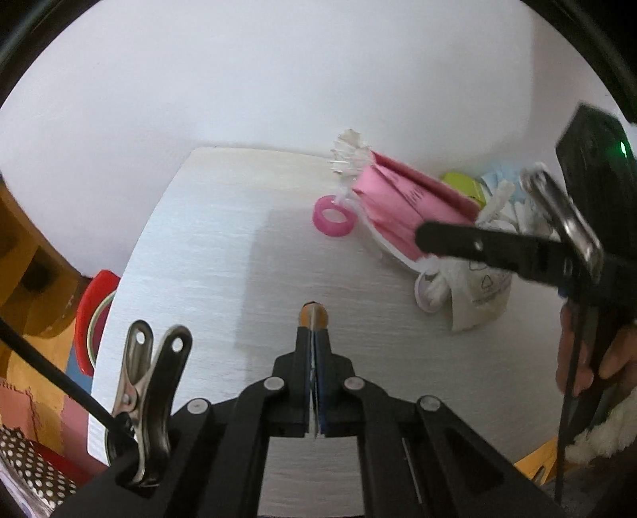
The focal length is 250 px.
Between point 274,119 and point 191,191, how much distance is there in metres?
0.130

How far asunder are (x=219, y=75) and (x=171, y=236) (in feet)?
0.623

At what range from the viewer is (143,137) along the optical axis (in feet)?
0.846

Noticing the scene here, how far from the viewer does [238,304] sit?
0.180 meters

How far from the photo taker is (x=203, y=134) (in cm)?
26.6

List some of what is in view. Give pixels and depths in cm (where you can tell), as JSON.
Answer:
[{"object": "pale wood-grain desk", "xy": [207, 247], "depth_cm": 19.9}, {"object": "small orange-brown scrap", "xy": [313, 312]}, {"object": "small pink tape ring", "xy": [333, 218]}]

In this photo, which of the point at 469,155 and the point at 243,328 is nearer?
the point at 243,328

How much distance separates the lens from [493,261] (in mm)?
93

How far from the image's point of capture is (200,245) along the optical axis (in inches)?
7.83

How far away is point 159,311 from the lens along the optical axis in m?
0.166

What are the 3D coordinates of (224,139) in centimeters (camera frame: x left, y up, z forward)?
(11.2, 17.4, 27.5)

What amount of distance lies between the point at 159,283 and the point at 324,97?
25.4 centimetres

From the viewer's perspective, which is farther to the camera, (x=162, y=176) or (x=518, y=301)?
(x=162, y=176)

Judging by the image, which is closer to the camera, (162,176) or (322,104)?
(322,104)

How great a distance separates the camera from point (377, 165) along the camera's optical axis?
14.1cm

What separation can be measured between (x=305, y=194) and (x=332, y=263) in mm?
83

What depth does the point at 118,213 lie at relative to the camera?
1.347ft

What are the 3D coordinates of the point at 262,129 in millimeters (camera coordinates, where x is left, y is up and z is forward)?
(58, 176, 263)
